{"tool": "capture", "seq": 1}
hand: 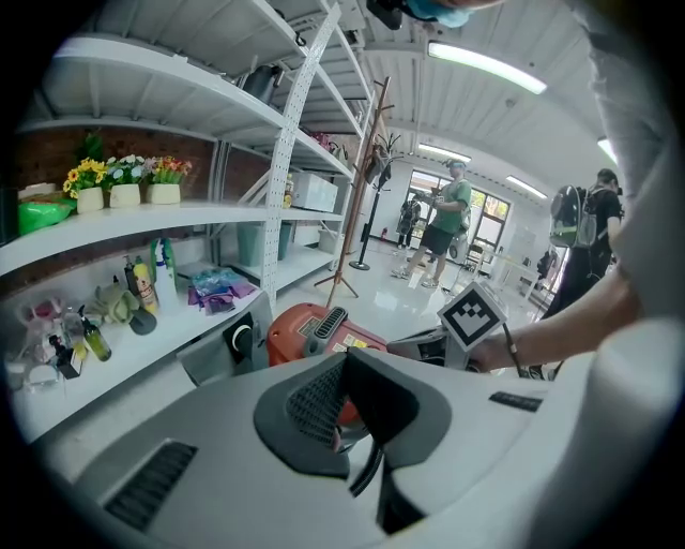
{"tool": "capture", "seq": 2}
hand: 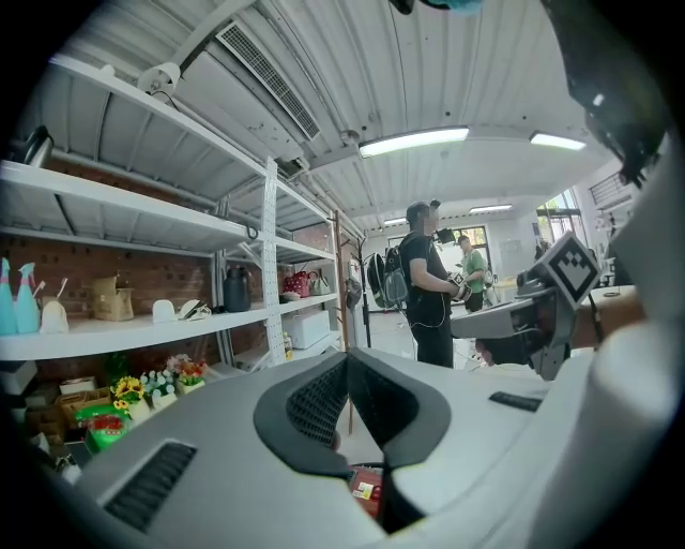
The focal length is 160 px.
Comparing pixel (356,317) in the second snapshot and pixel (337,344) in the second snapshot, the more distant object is pixel (356,317) in the second snapshot.
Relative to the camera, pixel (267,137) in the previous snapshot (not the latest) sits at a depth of seventy-two centimetres.
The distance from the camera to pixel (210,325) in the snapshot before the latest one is fifty-four centimetres.
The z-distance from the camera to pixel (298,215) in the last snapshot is one hundred fifty-seven centimetres.
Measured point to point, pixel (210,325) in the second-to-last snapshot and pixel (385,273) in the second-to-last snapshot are one hundred ninety-six centimetres apart.
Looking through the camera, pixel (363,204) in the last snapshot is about three hundred fifty-four centimetres away.
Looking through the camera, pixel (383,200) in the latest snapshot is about three hundred forty-two centimetres away.
